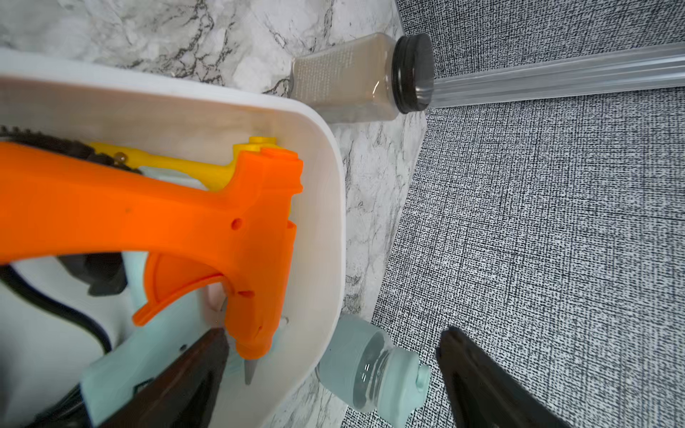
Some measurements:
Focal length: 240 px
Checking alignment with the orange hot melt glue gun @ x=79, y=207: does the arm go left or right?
left
